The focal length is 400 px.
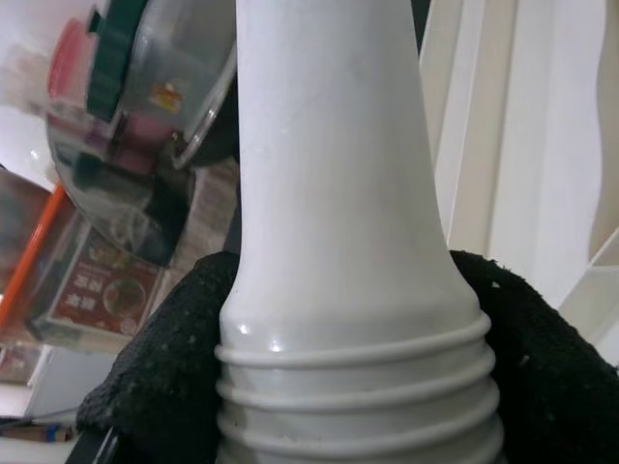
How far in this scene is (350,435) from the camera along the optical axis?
5.4cm

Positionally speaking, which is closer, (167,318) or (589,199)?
(167,318)

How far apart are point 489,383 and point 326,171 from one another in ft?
0.138

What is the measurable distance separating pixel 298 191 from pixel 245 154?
15mm

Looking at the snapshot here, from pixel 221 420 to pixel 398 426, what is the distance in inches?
1.07

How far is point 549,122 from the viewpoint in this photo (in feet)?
0.698

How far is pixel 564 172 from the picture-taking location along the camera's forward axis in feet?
0.637

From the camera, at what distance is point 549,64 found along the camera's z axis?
228 millimetres

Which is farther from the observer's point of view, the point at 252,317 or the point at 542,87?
the point at 542,87

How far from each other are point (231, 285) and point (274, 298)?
14 millimetres

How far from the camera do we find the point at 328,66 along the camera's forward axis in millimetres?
65

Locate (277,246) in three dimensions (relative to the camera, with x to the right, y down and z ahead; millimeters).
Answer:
(-5, 2, 63)

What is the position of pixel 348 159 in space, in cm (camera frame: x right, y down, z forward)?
(0.6, -1.2, 6.2)

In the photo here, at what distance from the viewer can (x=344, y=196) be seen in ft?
0.202

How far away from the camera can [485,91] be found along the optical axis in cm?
26.0

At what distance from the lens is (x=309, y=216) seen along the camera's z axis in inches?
2.44

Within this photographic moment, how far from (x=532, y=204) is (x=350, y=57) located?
175 mm

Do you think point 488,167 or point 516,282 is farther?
point 488,167

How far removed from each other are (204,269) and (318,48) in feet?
0.144

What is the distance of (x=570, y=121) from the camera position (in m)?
0.202

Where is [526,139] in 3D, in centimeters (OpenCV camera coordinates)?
(12.1, -5.4, 22.1)
